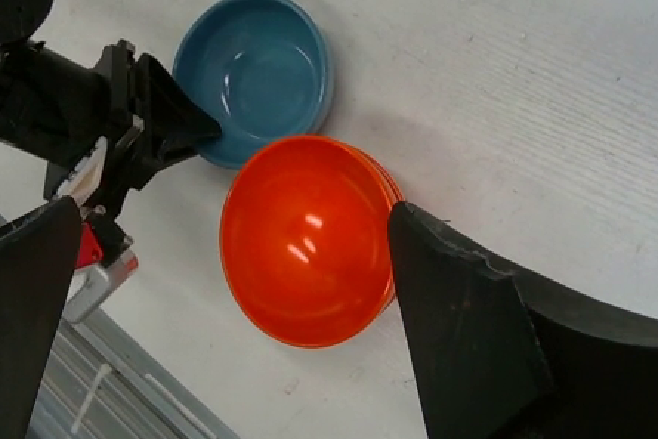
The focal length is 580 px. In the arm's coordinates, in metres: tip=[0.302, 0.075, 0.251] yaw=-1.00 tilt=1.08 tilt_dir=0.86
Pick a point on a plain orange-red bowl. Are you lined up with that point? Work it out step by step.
Plain orange-red bowl: at (305, 219)
Going straight down, the gripper lands at: (428, 220)
Error right in the picture: about -0.059 m
Error up in the picture: about 0.000 m
Picture right, in the arm's axes = (cos(yaw), sin(yaw)) = (cos(-1.00), sin(-1.00)) = (0.540, -0.841)
Picture up, in the arm's axes = (-sin(yaw), cos(yaw)) = (0.841, 0.540)
Move = error right * picture right + error up * picture up = -0.059 * (0.540, -0.841) + 0.000 * (0.841, 0.540) = (-0.032, 0.050) m
Target = tip + move = (0.302, 0.075) + (-0.032, 0.050) = (0.270, 0.125) m
Length of the move = sqrt((-0.032)^2 + 0.050^2) = 0.059 m
Lined up (within 0.02 m)? 0.059 >= 0.02, so no
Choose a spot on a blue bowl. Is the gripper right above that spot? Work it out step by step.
Blue bowl: at (252, 61)
Going straight down, the gripper lands at: (428, 220)
Error right in the picture: about -0.120 m
Error up in the picture: about 0.113 m
Picture right, in the arm's axes = (cos(yaw), sin(yaw)) = (cos(-1.00), sin(-1.00)) = (0.540, -0.841)
Picture up, in the arm's axes = (-sin(yaw), cos(yaw)) = (0.841, 0.540)
Move = error right * picture right + error up * picture up = -0.120 * (0.540, -0.841) + 0.113 * (0.841, 0.540) = (0.030, 0.162) m
Target = tip + move = (0.302, 0.075) + (0.030, 0.162) = (0.332, 0.237) m
Length of the move = sqrt(0.030^2 + 0.162^2) = 0.165 m
Lined up (within 0.02 m)? 0.165 >= 0.02, so no
